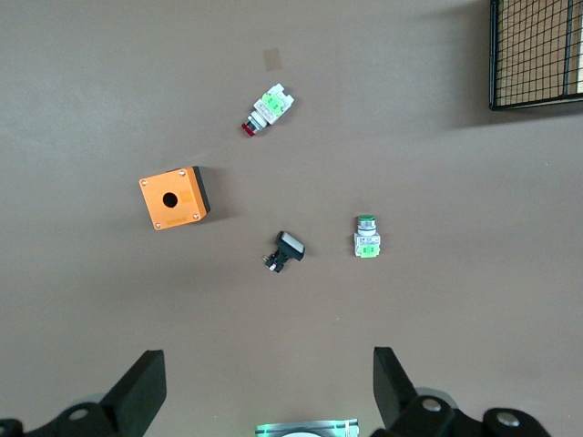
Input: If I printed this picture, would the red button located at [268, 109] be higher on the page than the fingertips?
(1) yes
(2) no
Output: 1
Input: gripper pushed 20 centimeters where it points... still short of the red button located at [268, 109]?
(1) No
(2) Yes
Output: 2
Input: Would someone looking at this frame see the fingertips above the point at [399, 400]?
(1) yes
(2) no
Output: 1
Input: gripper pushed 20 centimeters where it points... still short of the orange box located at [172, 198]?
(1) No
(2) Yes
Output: 2
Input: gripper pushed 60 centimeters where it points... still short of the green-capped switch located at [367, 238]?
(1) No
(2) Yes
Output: 1
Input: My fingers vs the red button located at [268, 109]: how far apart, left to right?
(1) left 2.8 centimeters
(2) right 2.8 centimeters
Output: 1
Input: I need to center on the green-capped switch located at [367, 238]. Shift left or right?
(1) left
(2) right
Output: 2
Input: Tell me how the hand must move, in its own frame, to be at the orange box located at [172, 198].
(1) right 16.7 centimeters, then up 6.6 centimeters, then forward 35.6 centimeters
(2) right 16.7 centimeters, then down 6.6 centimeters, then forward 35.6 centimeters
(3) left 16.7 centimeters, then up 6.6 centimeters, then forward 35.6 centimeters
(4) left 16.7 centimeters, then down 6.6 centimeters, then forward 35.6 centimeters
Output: 3
